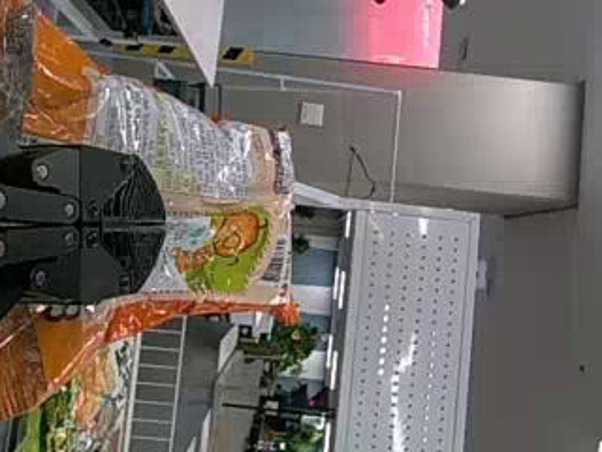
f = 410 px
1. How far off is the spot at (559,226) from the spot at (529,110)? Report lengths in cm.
72 centimeters
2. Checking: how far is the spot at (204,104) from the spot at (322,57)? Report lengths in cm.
81 centimeters
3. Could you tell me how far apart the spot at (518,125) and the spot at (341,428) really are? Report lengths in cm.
225 centimeters
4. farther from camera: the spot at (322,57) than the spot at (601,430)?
yep
